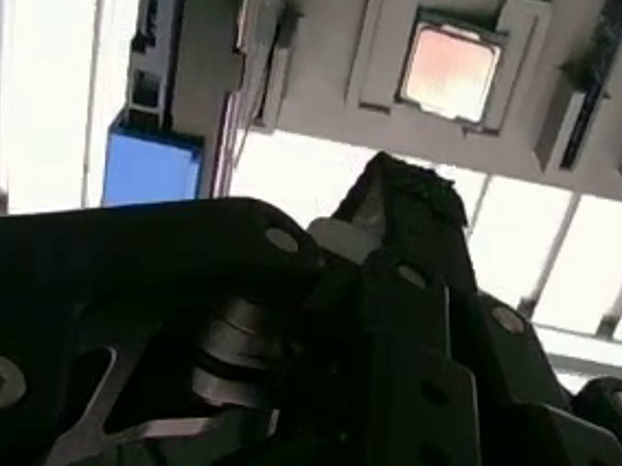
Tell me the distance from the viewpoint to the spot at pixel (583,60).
From the viewpoint of this photo, the spot at pixel (583,60) is 32.6 centimetres away.
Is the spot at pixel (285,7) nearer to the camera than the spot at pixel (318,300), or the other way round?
When the spot at pixel (318,300) and the spot at pixel (285,7) are compared by distance to the camera, the closer is the spot at pixel (318,300).
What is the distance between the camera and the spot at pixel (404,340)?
From the lens, the spot at pixel (404,340) is about 9.9 centimetres away.
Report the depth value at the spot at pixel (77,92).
Measured from the camera, the spot at pixel (77,92) is 35.9 centimetres away.
